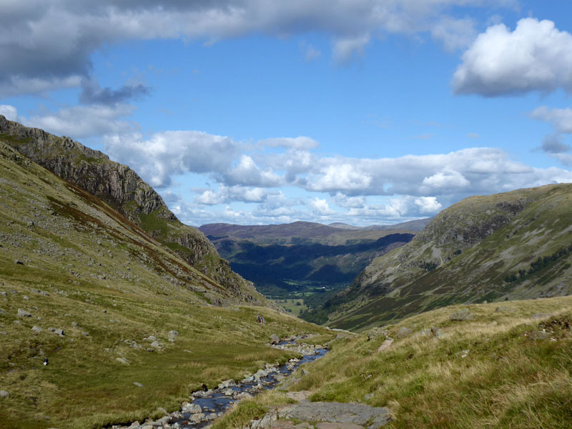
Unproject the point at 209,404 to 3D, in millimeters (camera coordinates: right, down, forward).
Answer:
(-6297, 15552, 28500)

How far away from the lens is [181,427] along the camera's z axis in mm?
23234

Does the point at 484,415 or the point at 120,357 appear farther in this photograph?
the point at 120,357

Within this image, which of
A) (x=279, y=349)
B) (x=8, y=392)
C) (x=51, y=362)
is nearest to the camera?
(x=8, y=392)

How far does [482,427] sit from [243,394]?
1011 inches

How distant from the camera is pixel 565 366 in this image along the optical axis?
40.2 feet

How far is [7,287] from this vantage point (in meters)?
38.4

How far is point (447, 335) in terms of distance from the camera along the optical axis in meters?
23.5

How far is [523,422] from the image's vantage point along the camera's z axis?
917 cm

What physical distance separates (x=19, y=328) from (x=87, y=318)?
945 cm

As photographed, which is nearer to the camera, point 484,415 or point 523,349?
point 484,415

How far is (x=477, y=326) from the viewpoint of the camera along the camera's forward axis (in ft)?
85.1

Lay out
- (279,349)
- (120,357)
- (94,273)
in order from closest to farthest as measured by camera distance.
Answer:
1. (120,357)
2. (279,349)
3. (94,273)

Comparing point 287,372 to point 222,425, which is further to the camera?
point 287,372

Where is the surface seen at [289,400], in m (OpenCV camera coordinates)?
(0.18, 10.23, 19.19)

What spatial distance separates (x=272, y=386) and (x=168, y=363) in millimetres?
11135

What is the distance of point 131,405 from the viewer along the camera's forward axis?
24891 millimetres

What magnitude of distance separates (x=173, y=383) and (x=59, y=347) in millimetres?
10257

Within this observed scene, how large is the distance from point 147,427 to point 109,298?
36427mm

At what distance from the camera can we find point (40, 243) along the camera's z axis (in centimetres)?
7475

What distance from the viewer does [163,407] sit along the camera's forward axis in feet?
85.1

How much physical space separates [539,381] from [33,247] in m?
85.4

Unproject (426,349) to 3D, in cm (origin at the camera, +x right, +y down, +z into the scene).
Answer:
(913, 881, 2261)
